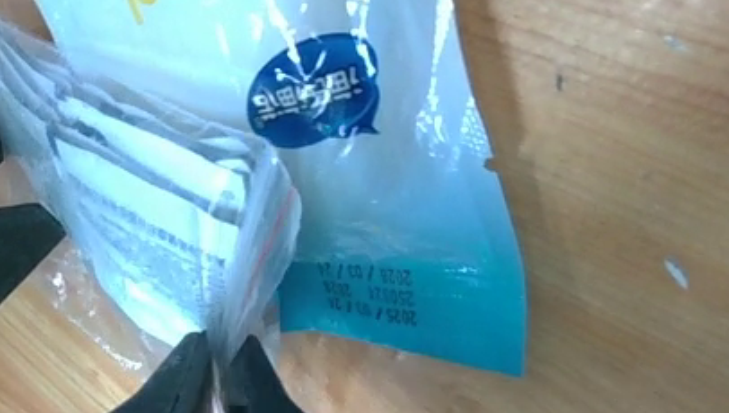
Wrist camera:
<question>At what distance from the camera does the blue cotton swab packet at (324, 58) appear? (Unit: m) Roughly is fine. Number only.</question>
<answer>0.11</answer>
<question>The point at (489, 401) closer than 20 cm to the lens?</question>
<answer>Yes</answer>
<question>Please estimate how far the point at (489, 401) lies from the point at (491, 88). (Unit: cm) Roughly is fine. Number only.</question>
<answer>5</answer>
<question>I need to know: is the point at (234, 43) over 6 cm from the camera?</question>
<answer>Yes</answer>
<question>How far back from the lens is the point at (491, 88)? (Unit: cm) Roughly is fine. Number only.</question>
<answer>11</answer>
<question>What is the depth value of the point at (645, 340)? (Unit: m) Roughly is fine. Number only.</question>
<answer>0.11</answer>
